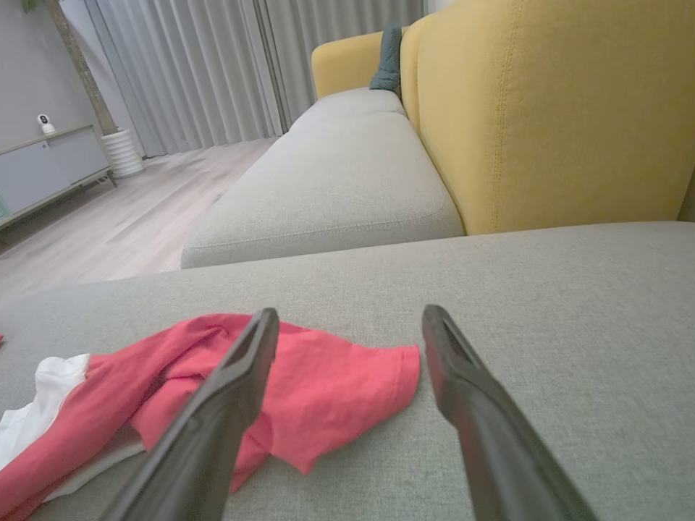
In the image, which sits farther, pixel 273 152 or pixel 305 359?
pixel 273 152

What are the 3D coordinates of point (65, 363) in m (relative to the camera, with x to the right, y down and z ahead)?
(-0.226, 0.082, 0.273)

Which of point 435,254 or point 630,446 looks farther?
point 435,254

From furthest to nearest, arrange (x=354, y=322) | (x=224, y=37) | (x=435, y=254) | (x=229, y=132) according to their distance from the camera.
(x=229, y=132) → (x=224, y=37) → (x=435, y=254) → (x=354, y=322)

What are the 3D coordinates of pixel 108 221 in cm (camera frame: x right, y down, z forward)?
(-144.4, -23.4, 214.6)

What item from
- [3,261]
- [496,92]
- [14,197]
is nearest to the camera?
[496,92]

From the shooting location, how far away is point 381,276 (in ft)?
1.304

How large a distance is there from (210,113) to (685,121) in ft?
12.962

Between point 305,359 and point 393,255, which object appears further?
point 393,255

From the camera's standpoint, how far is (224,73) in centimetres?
353.0

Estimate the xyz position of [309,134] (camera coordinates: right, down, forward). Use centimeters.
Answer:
(-14.0, -46.3, 135.3)

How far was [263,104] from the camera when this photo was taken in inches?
143.30

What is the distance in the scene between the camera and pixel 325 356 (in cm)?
25.6

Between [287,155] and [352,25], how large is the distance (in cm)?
286.0

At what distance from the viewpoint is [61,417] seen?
22.6 cm

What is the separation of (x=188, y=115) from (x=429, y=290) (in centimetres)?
408.1

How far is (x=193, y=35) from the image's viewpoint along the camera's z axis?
3.396 meters

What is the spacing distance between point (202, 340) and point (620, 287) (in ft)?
1.198

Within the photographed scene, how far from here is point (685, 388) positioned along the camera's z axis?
22.2cm

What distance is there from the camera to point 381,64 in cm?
233.9

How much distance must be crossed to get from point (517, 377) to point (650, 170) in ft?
1.487

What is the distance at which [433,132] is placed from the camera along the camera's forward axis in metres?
1.042

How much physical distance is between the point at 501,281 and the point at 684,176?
40.2cm
